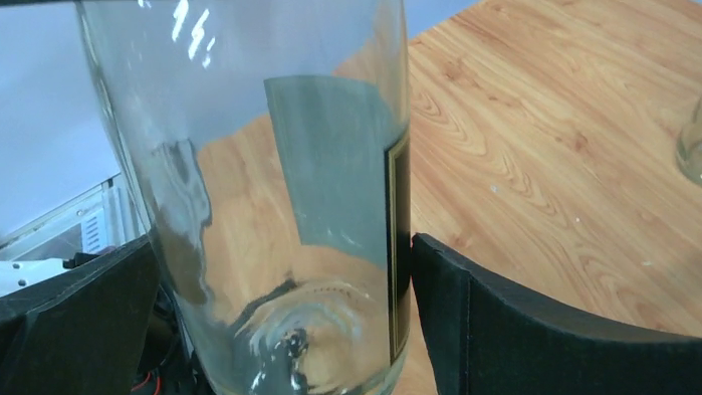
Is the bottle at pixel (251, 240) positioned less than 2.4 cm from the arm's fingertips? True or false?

false

